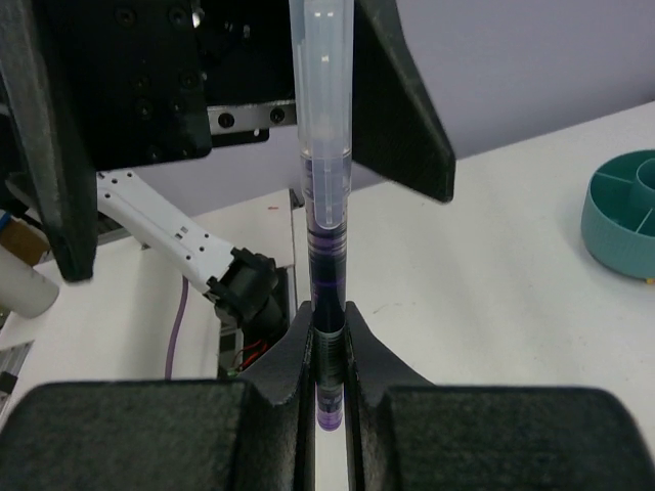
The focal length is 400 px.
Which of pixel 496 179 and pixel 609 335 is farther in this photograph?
pixel 496 179

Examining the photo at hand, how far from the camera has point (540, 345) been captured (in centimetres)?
48.0

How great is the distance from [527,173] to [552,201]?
7.2 centimetres

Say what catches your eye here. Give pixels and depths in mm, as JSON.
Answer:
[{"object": "teal tub", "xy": [617, 243], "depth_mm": 458}, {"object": "thin pen", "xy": [325, 204], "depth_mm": 82}]

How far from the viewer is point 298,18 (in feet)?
0.203

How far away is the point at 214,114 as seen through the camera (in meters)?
0.143

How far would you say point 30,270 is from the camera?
750 millimetres

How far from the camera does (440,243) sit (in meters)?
0.616

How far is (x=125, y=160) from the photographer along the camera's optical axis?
13.2 cm

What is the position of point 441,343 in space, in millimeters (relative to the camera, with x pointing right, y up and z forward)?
(136, -118, 516)

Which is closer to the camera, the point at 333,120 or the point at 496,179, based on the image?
the point at 333,120

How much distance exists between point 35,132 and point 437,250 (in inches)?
22.47

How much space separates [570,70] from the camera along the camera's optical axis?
666 millimetres

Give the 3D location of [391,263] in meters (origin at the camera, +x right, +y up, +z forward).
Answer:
(0.086, -0.018, 0.619)

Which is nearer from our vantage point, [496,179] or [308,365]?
[308,365]

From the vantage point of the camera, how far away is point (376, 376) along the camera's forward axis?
8.0 cm

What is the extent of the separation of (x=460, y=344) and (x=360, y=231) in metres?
0.255

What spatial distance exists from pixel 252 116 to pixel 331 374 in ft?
0.316
